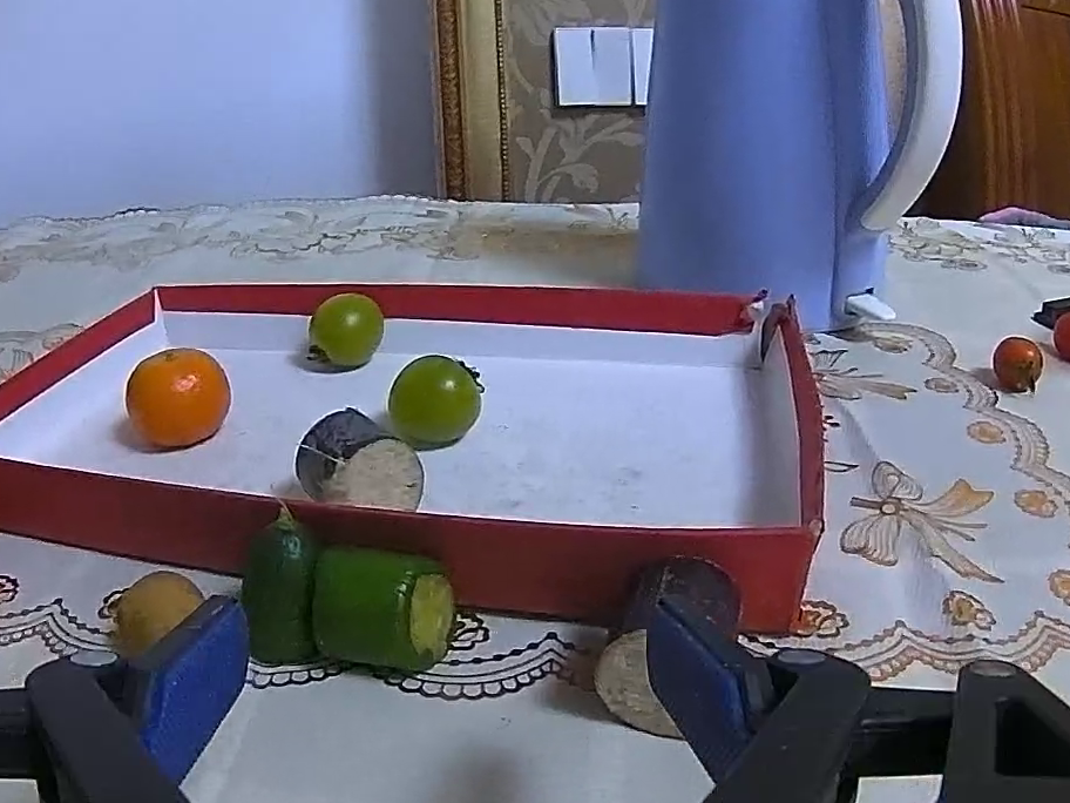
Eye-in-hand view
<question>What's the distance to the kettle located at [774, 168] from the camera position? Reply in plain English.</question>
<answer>From the lens, the kettle located at [774, 168] is about 0.409 metres away.</answer>
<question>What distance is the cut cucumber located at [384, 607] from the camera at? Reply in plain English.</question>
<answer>The range from the camera to the cut cucumber located at [384, 607] is 0.221 metres.</answer>
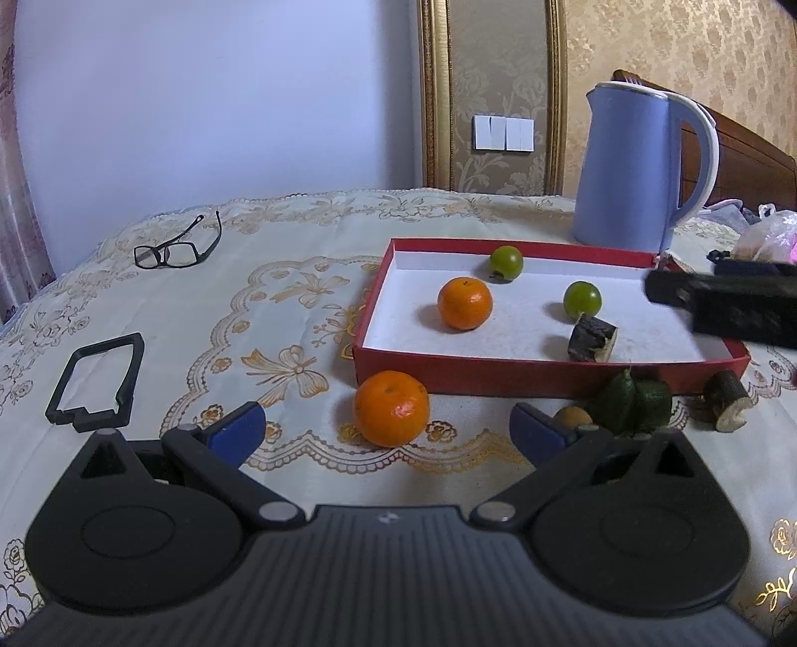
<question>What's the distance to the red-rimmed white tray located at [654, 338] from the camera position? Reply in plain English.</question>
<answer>From the lens, the red-rimmed white tray located at [654, 338] is about 0.268 metres away.</answer>
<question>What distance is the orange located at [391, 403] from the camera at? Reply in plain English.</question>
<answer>The range from the camera to the orange located at [391, 403] is 0.193 metres.</answer>
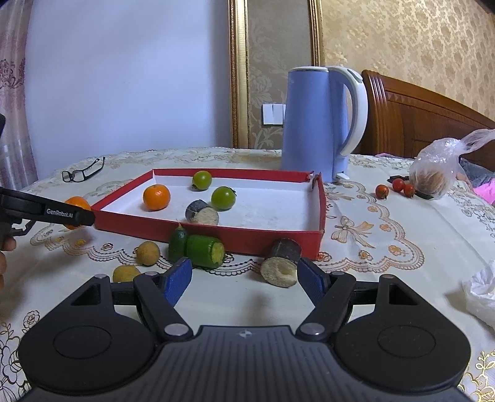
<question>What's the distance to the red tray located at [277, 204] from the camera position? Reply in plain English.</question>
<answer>From the lens, the red tray located at [277, 204] is about 0.351 metres away.</answer>
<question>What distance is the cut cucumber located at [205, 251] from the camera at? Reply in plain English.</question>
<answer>The range from the camera to the cut cucumber located at [205, 251] is 0.218 metres.</answer>
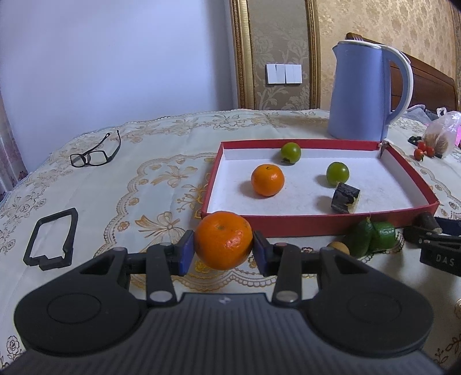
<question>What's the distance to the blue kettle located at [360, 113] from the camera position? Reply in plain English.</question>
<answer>From the lens, the blue kettle located at [360, 113] is about 0.367 metres away.</answer>
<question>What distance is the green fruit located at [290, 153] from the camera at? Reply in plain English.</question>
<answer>The range from the camera to the green fruit located at [290, 153] is 0.330 metres.</answer>
